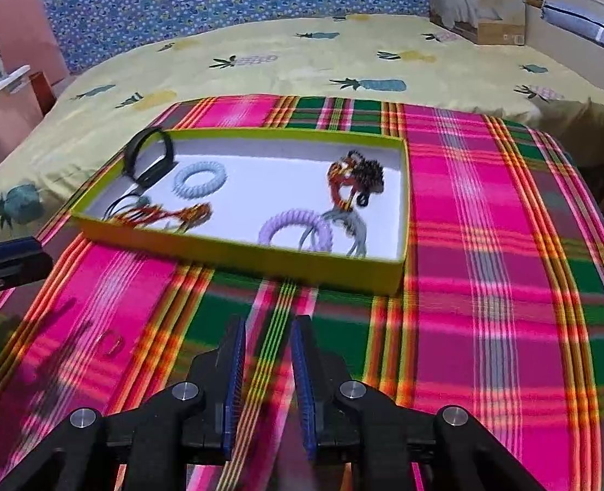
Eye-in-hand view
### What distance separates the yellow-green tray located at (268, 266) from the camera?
Approx. 8.7 inches

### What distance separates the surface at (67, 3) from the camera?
Approx. 35.1 inches

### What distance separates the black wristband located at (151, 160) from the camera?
Approx. 13.8 inches

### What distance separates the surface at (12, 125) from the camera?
Approx. 28.9 inches

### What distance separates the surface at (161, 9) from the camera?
Approx. 42.0 inches

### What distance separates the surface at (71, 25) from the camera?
Approx. 38.4 inches

